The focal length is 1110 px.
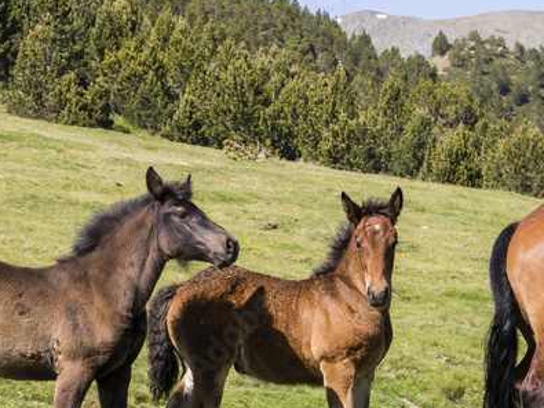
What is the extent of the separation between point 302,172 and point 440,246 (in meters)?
15.6

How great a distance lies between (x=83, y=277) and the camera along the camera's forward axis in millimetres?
12665

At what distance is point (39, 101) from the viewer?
8279 centimetres

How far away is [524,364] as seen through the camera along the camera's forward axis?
12.8 metres

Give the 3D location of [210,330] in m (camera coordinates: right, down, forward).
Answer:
(-0.73, 1.49, 13.22)

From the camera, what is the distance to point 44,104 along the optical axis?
272 ft

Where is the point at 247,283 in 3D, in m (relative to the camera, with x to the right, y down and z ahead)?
(-0.30, 0.96, 13.57)

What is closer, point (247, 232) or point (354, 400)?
point (354, 400)

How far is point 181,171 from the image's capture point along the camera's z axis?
4943 centimetres

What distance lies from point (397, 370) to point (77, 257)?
46.0ft

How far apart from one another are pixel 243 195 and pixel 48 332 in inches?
1344

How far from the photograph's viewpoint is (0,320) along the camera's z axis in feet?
41.1

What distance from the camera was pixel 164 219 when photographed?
12763mm

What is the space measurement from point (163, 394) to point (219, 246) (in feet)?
7.53

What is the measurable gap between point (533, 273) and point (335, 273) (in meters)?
2.51

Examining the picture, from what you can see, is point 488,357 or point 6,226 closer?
point 488,357

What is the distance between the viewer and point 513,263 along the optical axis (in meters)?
12.3

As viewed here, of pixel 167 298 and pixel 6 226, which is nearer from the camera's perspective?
pixel 167 298

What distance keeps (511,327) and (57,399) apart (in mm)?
5115

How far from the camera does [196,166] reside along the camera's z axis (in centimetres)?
5333

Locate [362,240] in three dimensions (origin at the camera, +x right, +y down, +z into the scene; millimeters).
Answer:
(1017, 407, 12427)
